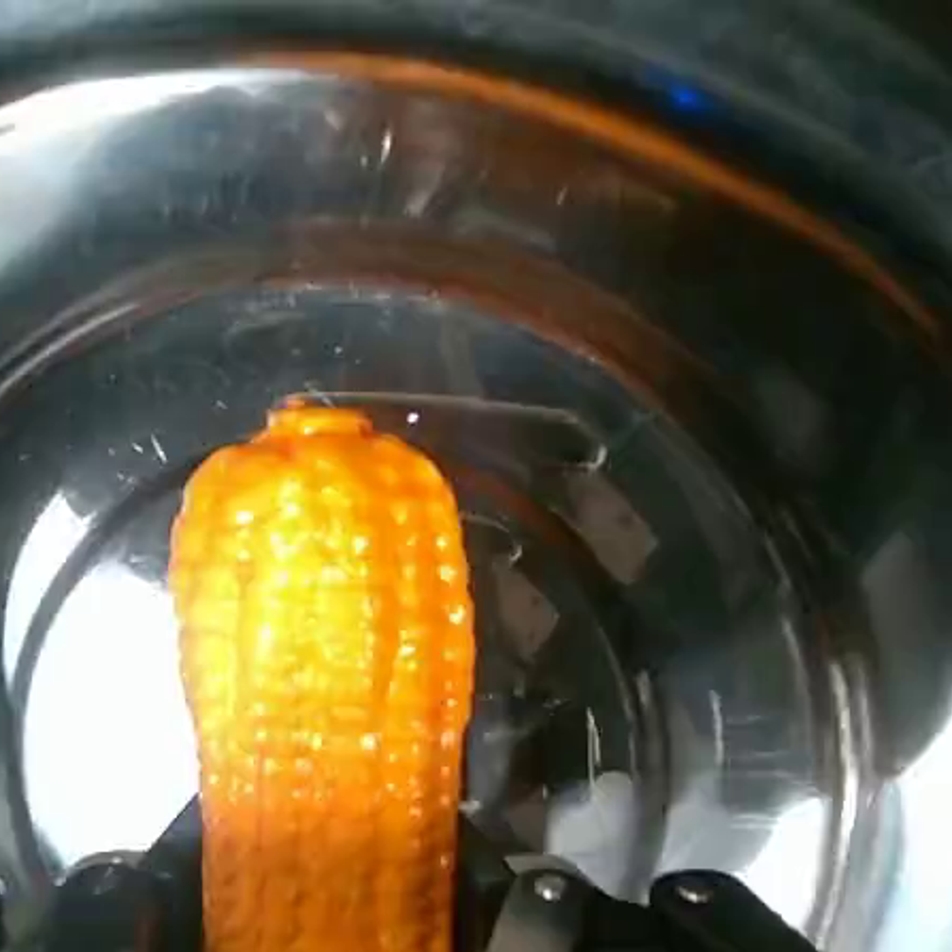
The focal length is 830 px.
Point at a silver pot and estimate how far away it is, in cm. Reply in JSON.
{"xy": [693, 275], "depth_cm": 15.6}
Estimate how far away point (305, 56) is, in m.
0.138
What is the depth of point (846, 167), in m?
0.134
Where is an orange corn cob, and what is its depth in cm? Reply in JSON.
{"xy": [318, 569], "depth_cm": 11.1}
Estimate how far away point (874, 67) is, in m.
0.118
